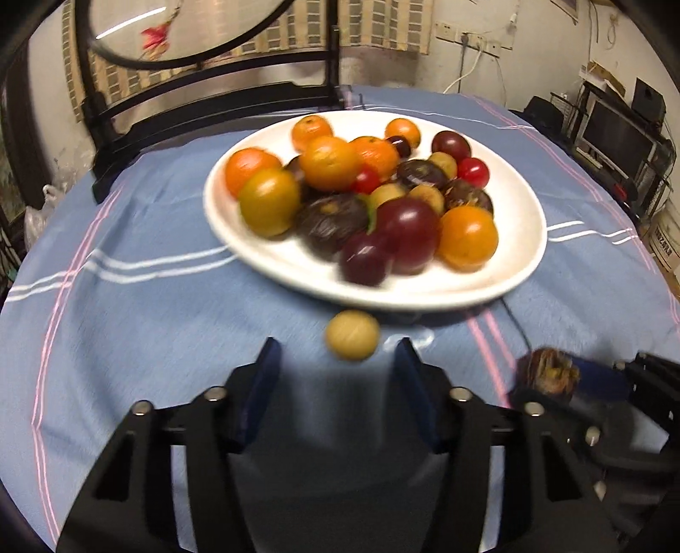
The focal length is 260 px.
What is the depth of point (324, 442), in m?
0.096
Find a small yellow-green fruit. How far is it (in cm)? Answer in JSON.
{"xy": [352, 335], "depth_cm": 10.8}
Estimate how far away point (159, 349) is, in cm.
11.7
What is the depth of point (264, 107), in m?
0.276
